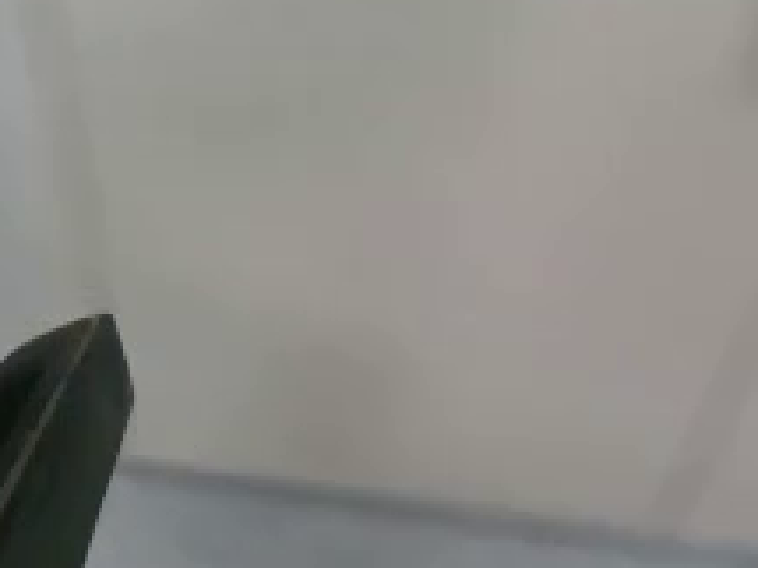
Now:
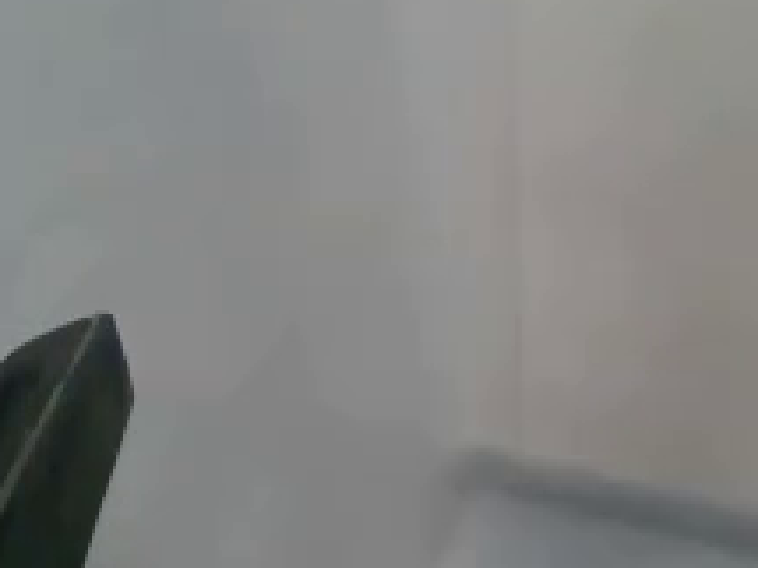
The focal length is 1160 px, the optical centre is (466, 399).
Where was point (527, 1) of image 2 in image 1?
[146, 36]
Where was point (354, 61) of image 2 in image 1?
out of view
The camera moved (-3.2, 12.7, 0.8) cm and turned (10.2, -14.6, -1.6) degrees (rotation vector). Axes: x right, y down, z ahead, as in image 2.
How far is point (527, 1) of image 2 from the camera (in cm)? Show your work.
Same point in image 1: (146, 36)
Lens distortion: small
Without the rotation = (146, 36) rotated by (-10.2, 14.6, 1.6) degrees = (463, 258)
Shift in y = 258 - 1 = 257 px
Pixels from centre = 258 - 399 = -141 px
Depth = (focal length * move down - pixels from centre * move ahead) / shift = (1160 * 12.7 - (-141) * 0.8) / 257 = (14732 - (-112.8)) / 257 = 14844.8 / 257 = 57.8 cm
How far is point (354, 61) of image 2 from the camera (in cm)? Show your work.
Same point in image 1: out of view, so can't triangulate
Depth ~ 56.6 cm
